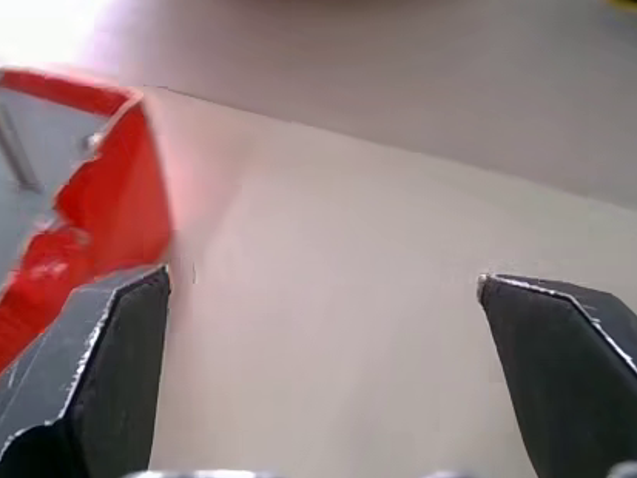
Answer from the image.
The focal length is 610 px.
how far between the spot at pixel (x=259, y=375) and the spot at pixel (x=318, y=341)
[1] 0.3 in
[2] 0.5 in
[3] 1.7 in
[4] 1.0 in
4
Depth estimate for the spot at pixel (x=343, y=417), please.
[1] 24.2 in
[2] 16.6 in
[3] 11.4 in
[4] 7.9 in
4
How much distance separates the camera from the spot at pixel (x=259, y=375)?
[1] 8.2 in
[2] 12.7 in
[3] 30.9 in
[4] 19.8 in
1
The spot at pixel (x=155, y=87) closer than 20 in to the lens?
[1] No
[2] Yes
2
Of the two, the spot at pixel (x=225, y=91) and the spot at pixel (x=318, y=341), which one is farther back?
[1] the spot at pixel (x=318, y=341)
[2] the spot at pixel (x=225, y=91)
2
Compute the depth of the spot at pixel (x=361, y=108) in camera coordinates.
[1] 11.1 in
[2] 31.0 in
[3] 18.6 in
1
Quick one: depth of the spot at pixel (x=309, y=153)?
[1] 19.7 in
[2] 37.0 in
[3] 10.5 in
3
